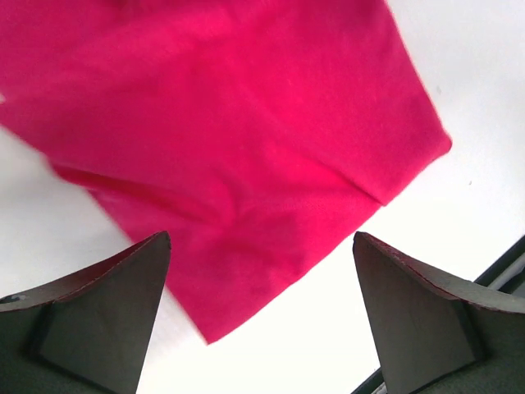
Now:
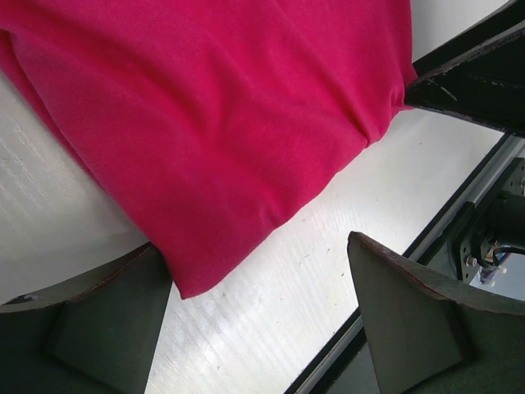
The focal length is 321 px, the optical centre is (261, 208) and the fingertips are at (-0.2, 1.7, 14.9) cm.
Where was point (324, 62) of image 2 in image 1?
[318, 152]
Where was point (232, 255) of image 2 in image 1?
[247, 310]
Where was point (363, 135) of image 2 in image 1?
[373, 199]
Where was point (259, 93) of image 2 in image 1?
[262, 187]
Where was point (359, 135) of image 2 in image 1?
[369, 200]
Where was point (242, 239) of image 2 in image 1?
[254, 298]
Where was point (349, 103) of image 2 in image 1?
[350, 179]
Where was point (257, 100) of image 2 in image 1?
[261, 193]
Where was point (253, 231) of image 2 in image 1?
[265, 291]
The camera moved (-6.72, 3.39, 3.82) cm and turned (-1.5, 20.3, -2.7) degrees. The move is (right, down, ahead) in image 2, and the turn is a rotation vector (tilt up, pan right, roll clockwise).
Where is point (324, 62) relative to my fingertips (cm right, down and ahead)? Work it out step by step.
Match in image 1: (318, 152)
Lens distortion: small
With the camera's turn undone = (318, 152) rotated by (1.5, -20.3, 2.7) degrees = (206, 143)
Disparity in x = 206 - 324 = -118 px
Pixels from centre = 206 - 261 = -55 px
Depth = (focal length · move right - pixels from centre · move ahead) / disparity = (321 · (-6.72) - (-55) · 3.82) / (-118) = (-2157.12 - (-210.1)) / (-118) = -1947.02 / (-118) = 16.5 cm
Right of the camera = (x - centre x) · depth / focal length = (324 - 261) · 16.5 / 321 = 3.2 cm
Down from the camera = (y - centre y) · depth / focal length = (62 - 208) · 16.5 / 321 = -7.5 cm
From the fingertips = (right, down, depth) - fingertips = (3.2, -7.5, 16.5) - (-0.2, 1.7, 14.9) = (3.4, -9.2, 1.6) cm
Between the fingers? no
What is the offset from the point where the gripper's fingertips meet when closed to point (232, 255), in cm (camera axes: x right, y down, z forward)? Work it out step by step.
Match in image 1: (247, 310)
Lens distortion: small
With the camera's turn undone = (247, 310) rotated by (1.5, -20.3, 2.7) degrees = (122, 305)
Disparity in x = 122 - 232 = -110 px
Pixels from centre = 122 - 261 = -139 px
Depth = (focal length · move right - pixels from centre · move ahead) / disparity = (321 · (-6.72) - (-139) · 3.82) / (-110) = (-2157.12 - (-530.98)) / (-110) = -1626.14 / (-110) = 14.8 cm
Right of the camera = (x - centre x) · depth / focal length = (232 - 261) · 14.8 / 321 = -1.3 cm
Down from the camera = (y - centre y) · depth / focal length = (255 - 208) · 14.8 / 321 = 2.2 cm
From the fingertips = (right, down, depth) - fingertips = (-1.3, 2.2, 14.8) - (-0.2, 1.7, 14.9) = (-1.1, 0.5, -0.1) cm
Between the fingers? yes
